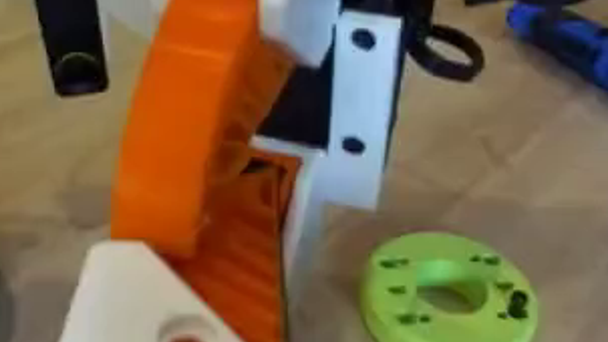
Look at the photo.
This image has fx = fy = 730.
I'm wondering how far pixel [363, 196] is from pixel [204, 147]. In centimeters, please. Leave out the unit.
15.1
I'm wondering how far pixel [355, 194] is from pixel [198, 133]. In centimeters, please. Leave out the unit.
14.9
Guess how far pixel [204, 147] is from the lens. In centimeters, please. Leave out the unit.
10.4
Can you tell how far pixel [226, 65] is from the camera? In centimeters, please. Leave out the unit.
11.4
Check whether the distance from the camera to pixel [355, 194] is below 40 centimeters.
Yes.
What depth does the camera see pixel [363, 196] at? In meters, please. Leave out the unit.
0.251
